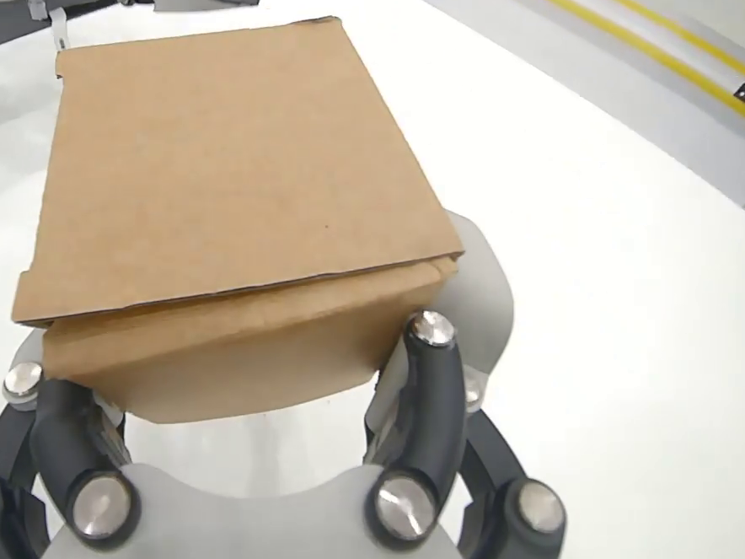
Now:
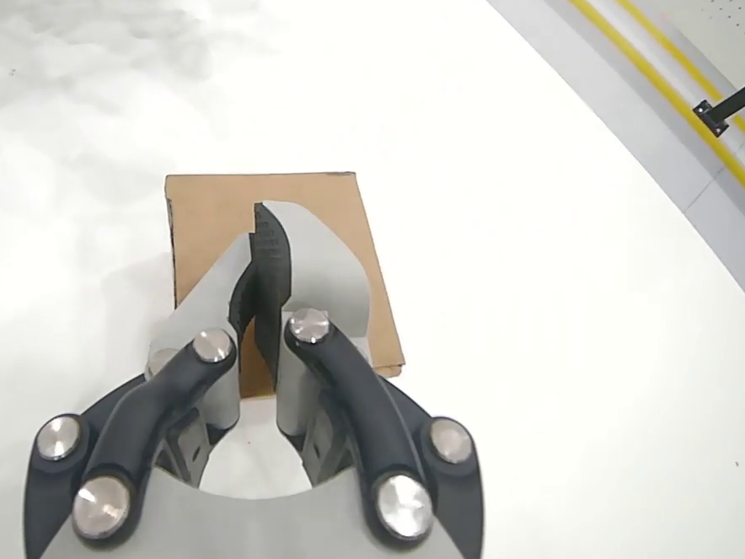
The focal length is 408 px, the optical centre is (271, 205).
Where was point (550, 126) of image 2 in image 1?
[533, 115]
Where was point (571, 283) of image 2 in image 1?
[574, 251]
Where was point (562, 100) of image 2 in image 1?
[542, 91]
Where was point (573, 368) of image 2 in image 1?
[587, 330]
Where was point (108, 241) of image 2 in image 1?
hidden
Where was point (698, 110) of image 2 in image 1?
[739, 94]
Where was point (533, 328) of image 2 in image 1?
[538, 295]
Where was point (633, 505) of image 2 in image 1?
[678, 462]
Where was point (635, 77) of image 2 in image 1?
[664, 75]
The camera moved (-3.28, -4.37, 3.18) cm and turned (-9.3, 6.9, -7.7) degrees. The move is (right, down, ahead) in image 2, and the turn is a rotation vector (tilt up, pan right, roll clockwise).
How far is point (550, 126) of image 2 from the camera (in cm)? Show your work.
In image 1: (533, 115)
Lens distortion: too large to triangulate
Depth by eye ≈ 33.9 cm
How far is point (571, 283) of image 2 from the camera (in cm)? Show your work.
In image 1: (574, 251)
Lens distortion: too large to triangulate
Depth by eye ≈ 27.5 cm
